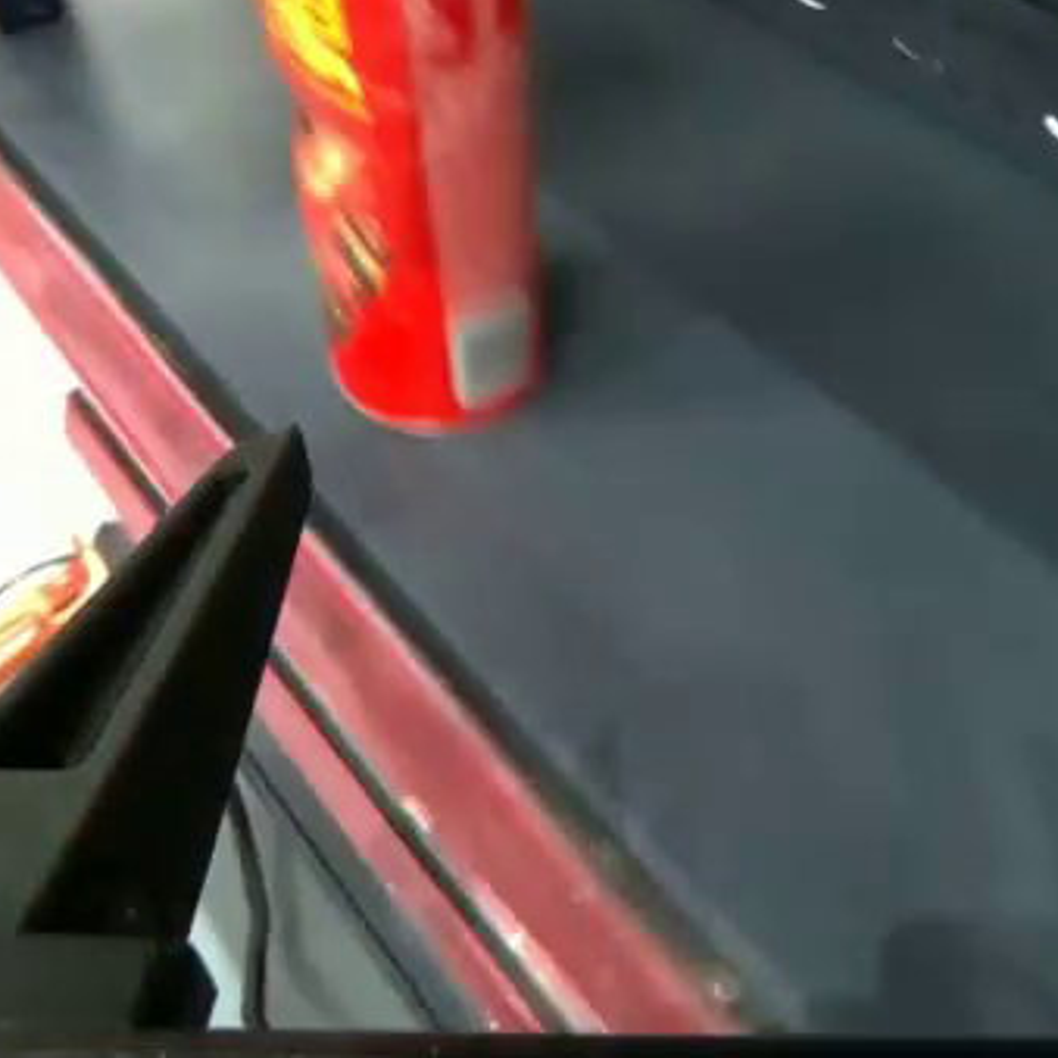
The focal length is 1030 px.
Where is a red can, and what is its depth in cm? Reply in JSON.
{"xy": [394, 7], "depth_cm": 21.3}
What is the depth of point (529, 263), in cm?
28.6
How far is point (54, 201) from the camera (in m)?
0.377
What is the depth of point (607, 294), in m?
0.359
